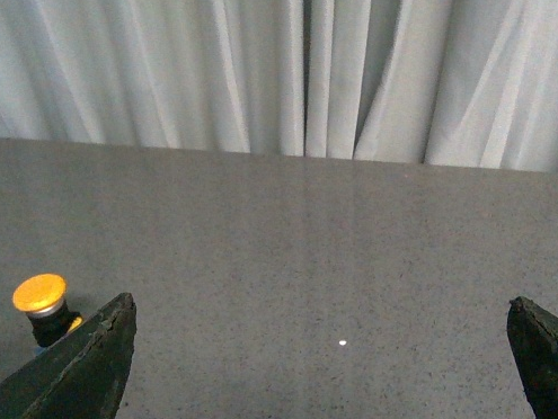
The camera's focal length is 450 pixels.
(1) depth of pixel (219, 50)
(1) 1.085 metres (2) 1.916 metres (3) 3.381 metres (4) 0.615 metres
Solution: 4
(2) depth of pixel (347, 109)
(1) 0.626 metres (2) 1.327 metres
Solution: 1
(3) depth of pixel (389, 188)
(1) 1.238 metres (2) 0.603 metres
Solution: 2
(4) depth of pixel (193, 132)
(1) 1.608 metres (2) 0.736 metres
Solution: 2
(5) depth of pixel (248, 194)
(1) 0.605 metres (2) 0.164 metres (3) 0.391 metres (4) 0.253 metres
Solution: 1
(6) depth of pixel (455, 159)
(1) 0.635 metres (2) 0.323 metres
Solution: 1
